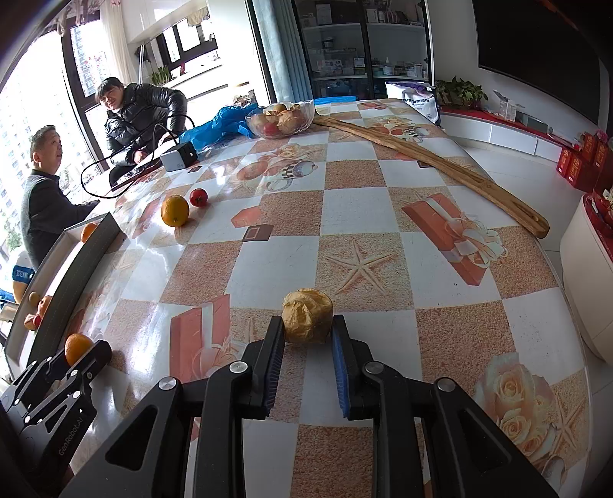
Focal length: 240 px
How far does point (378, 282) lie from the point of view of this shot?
About 15cm from the camera.
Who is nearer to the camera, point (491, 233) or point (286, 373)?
Point (286, 373) is closer to the camera.
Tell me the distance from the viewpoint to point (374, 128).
About 34cm.
